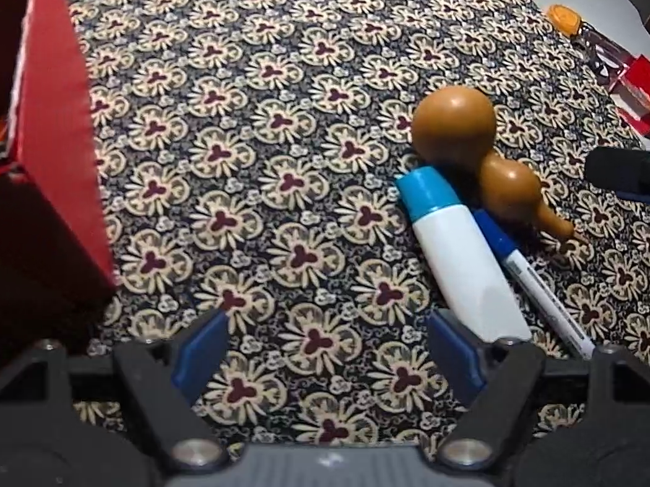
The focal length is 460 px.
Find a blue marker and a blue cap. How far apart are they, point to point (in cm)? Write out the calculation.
Blue marker: at (503, 248), depth ≈ 26.8 cm
Blue cap: at (424, 189), depth ≈ 27.1 cm
Offset in the image plane ≈ 6.2 cm
Depth offset = 27.1 - 26.8 = 0.3 cm
Straight-line distance = √(offset in the image plane² + depth offset²) = √(6.2² + 0.3²) = 6.2 cm
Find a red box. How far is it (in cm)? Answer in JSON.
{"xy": [4, 251], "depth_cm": 15.6}
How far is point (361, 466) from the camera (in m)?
0.059
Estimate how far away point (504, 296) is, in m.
0.242
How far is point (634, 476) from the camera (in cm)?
4.6
